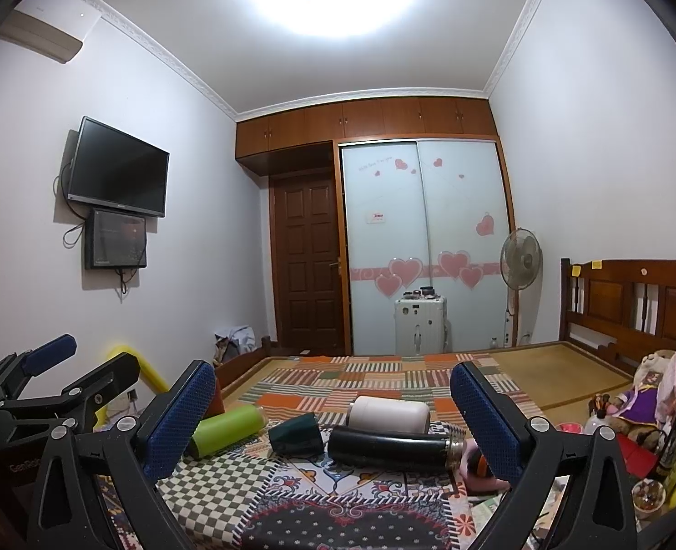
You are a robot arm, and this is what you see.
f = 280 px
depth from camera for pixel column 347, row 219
238.3 cm
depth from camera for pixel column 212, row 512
24.0 cm
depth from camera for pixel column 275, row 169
291.5 cm
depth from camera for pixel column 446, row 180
219.8 cm
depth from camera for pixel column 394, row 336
229.7 cm
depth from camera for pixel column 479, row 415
7.9 cm
